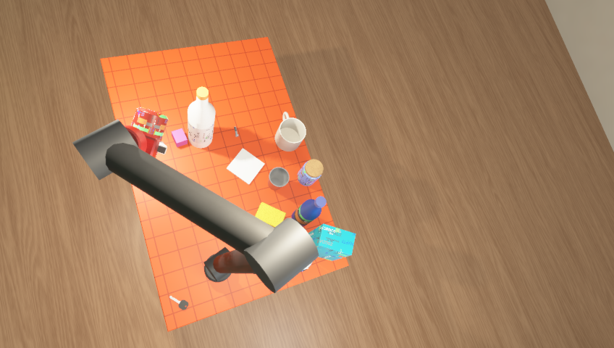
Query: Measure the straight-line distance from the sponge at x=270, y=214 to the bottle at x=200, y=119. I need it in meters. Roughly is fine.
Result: 0.4m.
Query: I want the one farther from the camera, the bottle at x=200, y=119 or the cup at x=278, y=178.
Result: The cup.
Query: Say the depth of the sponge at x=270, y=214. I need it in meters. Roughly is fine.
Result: 1.2m.
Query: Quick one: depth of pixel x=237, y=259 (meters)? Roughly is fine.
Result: 0.6m.
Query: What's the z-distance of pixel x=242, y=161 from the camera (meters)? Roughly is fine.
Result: 1.3m.
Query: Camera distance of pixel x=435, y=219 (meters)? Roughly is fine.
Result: 2.2m.
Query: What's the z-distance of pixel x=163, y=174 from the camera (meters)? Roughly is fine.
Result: 0.5m.
